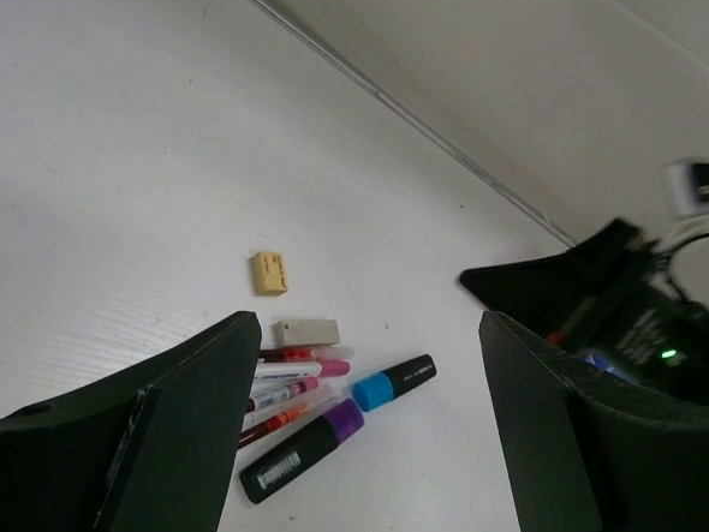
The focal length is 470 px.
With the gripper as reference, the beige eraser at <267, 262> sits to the left.
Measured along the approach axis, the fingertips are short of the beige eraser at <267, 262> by 16 cm.
